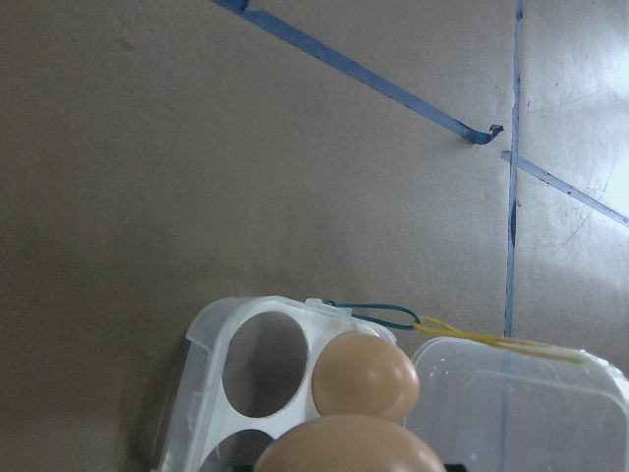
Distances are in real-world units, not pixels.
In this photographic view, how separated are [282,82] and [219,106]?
0.042 meters

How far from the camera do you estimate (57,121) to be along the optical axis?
0.556 feet

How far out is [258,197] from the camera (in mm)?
224

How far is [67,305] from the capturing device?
16.9 centimetres

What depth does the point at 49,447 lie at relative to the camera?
163 millimetres

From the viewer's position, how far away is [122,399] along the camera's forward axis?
0.179 meters

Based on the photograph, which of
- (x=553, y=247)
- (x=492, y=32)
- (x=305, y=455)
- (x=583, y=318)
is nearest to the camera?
(x=305, y=455)

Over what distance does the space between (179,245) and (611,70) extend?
0.592 m

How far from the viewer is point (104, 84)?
0.181 meters

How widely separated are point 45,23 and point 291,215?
0.130 m

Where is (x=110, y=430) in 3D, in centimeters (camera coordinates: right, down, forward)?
(-7.9, 7.4, 17.6)

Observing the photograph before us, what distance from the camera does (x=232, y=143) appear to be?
0.709 ft

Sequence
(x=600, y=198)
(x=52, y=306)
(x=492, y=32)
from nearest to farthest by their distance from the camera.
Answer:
(x=52, y=306) < (x=492, y=32) < (x=600, y=198)

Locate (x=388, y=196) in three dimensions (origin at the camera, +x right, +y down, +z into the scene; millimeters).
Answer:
(46, -27, 286)

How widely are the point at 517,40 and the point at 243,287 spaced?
34.6cm

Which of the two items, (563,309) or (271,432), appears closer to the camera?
(271,432)

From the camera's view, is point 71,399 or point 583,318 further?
point 583,318

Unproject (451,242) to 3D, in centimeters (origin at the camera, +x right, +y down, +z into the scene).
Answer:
(9.8, 0.3, 32.7)

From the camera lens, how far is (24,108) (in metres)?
0.163

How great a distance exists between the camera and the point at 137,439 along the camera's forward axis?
0.182m

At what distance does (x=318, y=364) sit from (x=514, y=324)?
24.0 centimetres

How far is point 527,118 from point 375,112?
201mm

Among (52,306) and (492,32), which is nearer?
(52,306)
